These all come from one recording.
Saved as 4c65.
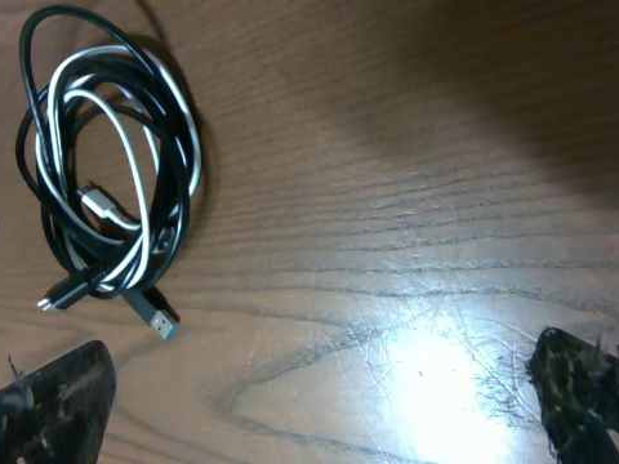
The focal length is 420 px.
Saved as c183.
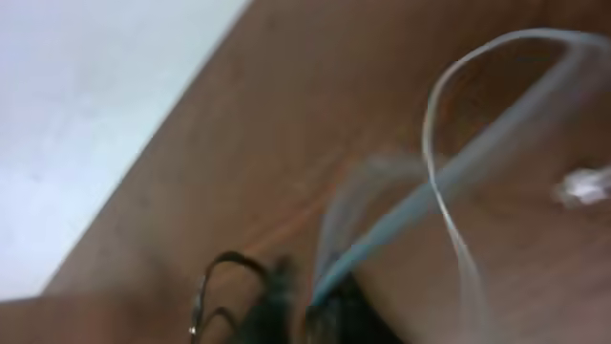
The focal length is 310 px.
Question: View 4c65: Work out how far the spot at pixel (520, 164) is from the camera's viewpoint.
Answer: 0.143 m.

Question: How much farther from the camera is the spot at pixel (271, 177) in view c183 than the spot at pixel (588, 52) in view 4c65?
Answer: 0.256 m.

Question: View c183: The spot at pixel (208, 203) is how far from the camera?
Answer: 0.461 m.

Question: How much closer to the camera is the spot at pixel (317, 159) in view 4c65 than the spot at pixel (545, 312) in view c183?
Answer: 0.032 m.

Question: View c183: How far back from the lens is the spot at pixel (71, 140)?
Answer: 0.555 m.

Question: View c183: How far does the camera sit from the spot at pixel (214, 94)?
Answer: 0.487 m.

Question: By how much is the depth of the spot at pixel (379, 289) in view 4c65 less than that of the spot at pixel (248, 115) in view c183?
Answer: 0.253 m.

